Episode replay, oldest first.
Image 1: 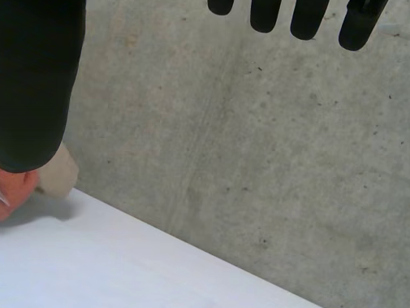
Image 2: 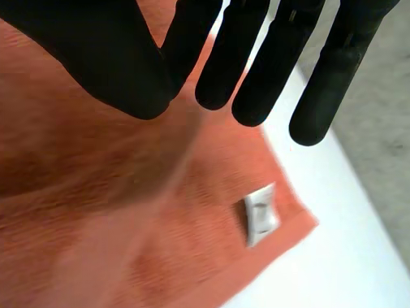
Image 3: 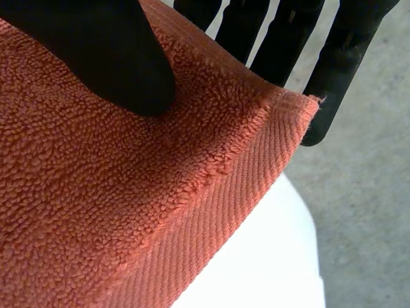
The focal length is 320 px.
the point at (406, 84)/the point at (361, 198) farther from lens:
The point at (361, 198)
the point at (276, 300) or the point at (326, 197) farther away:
The point at (326, 197)
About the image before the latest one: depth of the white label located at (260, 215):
9 inches
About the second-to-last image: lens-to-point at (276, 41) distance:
5 inches
